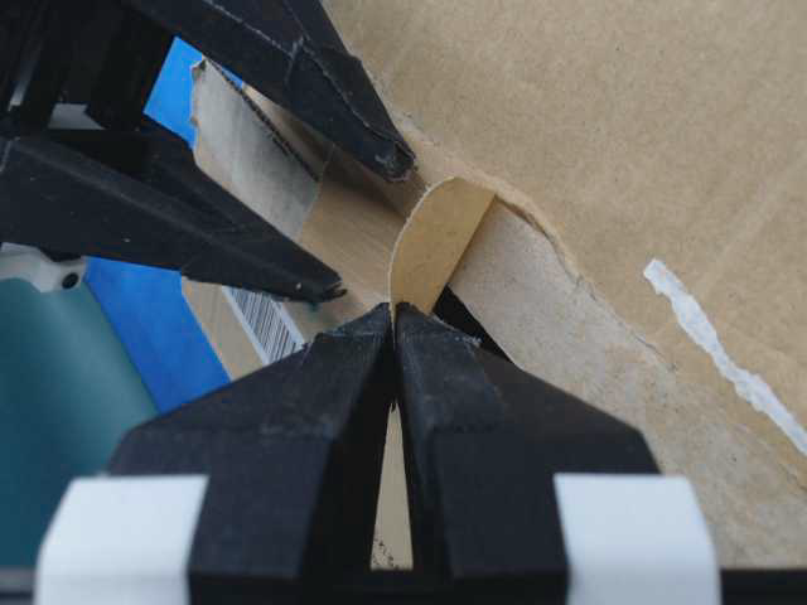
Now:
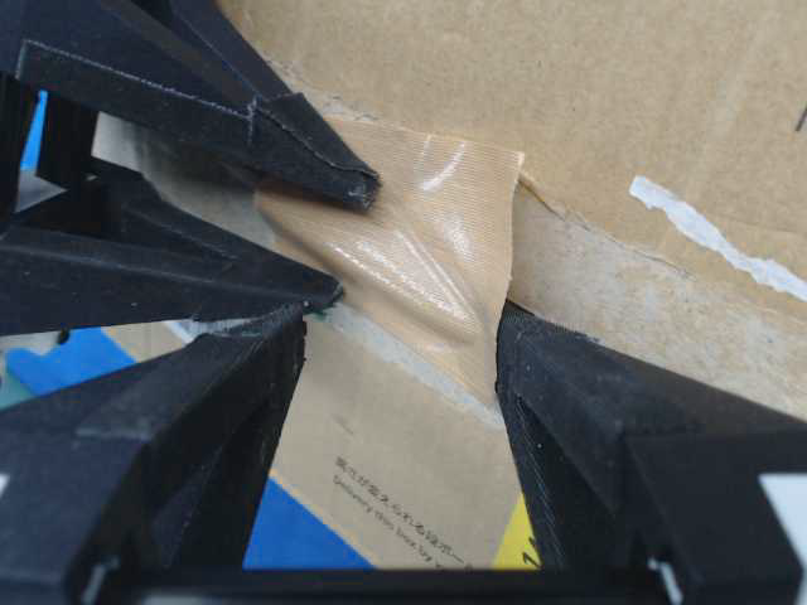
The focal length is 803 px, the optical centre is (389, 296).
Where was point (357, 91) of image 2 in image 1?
[430, 115]
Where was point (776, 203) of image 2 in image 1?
[778, 321]
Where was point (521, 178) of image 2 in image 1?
[547, 232]
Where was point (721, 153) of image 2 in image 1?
[740, 257]
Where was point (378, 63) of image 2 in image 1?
[456, 94]
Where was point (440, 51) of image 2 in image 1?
[514, 96]
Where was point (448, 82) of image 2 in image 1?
[511, 127]
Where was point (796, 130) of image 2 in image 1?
out of view
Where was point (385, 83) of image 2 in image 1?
[456, 114]
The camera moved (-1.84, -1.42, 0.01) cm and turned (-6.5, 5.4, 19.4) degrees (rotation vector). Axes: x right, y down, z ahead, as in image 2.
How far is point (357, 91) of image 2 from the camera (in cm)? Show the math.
Match in image 1: (430, 115)
Lens distortion: small
Corrected for the turn = (430, 115) rotated by (6.5, -5.4, -19.4) degrees = (275, 27)
Disparity in x = 275 - 357 = -82 px
Pixels from centre = 275 - 389 = -114 px
Depth = (focal length * move right - pixels from centre * move ahead) / disparity = (803 * (-1.84) - (-114) * 0.01) / (-82) = (-1477.52 - (-1.14)) / (-82) = -1476.38 / (-82) = 18.0 cm
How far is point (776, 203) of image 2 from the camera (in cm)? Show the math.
Match in image 1: (778, 321)
Lens distortion: small
Corrected for the turn = (778, 321) rotated by (6.5, -5.4, -19.4) degrees = (665, 117)
Disparity in x = 665 - 776 = -111 px
Pixels from centre = 665 - 389 = 276 px
Depth = (focal length * move right - pixels from centre * move ahead) / disparity = (803 * (-1.84) - 276 * 0.01) / (-111) = (-1477.52 - 2.76) / (-111) = -1480.28 / (-111) = 13.3 cm
